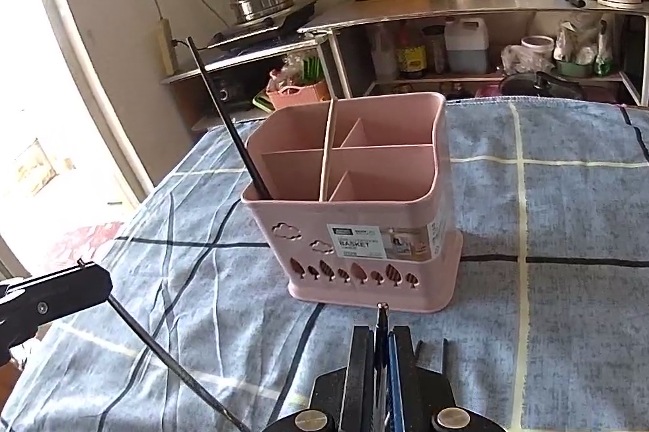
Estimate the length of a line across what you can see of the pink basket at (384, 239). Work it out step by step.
Actual size ~ 16.9 cm
Edges: (337, 102), (363, 305)
Apparent size = sqrt((363 - 337)**2 + (305 - 102)**2) = 205 px
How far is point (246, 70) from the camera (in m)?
1.469
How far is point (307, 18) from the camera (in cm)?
142.5
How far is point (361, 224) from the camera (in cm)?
27.5
